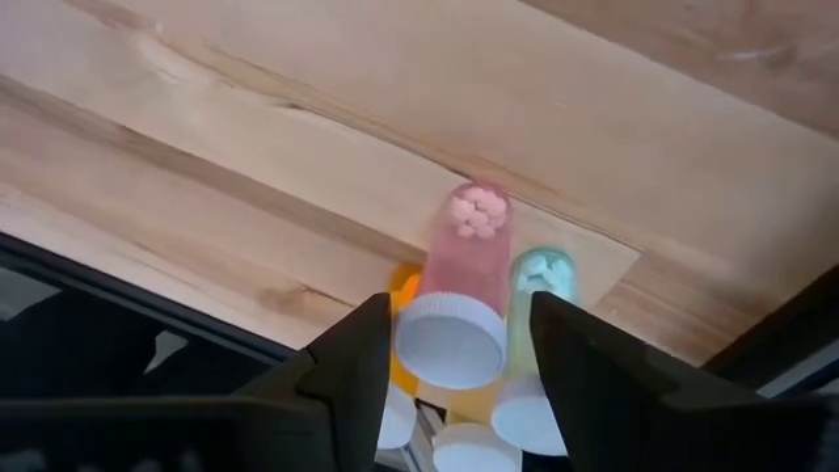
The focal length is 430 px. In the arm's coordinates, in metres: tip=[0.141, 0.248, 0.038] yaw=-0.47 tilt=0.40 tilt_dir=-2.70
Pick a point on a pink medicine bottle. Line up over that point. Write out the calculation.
Pink medicine bottle: at (462, 281)
Where the gripper would land: (469, 308)
Offset right in the picture ≈ -0.004 m
Offset up in the picture ≈ 0.000 m
Picture right, in the arm's axes = (cos(yaw), sin(yaw)) = (cos(-0.47), sin(-0.47)) = (0.892, -0.453)
Picture up, in the arm's axes = (-sin(yaw), cos(yaw)) = (0.453, 0.892)
Move = offset right × picture right + offset up × picture up = -0.004 × (0.892, -0.453) + 0.000 × (0.453, 0.892) = (-0.004, 0.002) m
Goal = tip + move = (0.141, 0.248) + (-0.004, 0.002) = (0.137, 0.250) m
Length of the move = √((-0.004)² + 0.002²) = 0.004 m
Lined up before moving (within 0.02 m)? 0.004 < 0.02, so yes
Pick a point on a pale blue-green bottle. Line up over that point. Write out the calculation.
Pale blue-green bottle: at (540, 281)
Where the gripper would land: (469, 308)
Offset right in the picture ≈ 0.020 m
Offset up in the picture ≈ -0.024 m, after correcting for the viewing angle (in raw pixels, the point is above the landing spot)
Picture right, in the arm's axes = (cos(yaw), sin(yaw)) = (cos(-0.47), sin(-0.47)) = (0.892, -0.453)
Picture up, in the arm's axes = (-sin(yaw), cos(yaw)) = (0.453, 0.892)
Move = offset right × picture right + offset up × picture up = 0.020 × (0.892, -0.453) + (-0.024) × (0.453, 0.892) = (0.007, -0.030) m
Goal = tip + move = (0.141, 0.248) + (0.007, -0.030) = (0.148, 0.218) m
Length of the move = √(0.007² + (-0.030)²) = 0.031 m
Lined up before moving (within 0.02 m)? 0.031 ≥ 0.02, so no
